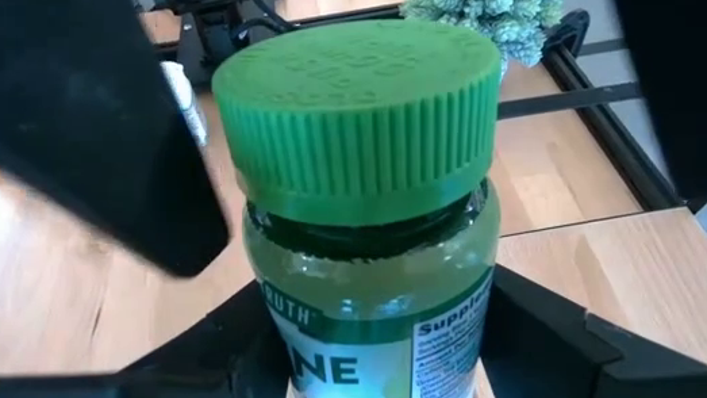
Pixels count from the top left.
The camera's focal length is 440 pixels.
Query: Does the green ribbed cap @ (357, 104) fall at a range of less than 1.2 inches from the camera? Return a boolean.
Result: false
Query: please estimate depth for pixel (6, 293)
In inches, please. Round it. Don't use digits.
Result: fifteen inches
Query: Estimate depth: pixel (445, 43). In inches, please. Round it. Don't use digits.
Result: three inches
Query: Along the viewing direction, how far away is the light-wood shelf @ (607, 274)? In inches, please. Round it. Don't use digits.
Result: twelve inches
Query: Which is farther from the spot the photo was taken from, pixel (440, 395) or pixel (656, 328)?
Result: pixel (656, 328)
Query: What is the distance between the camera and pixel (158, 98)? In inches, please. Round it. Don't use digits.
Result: three inches
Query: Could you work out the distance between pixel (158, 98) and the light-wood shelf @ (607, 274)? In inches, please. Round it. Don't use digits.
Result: thirteen inches
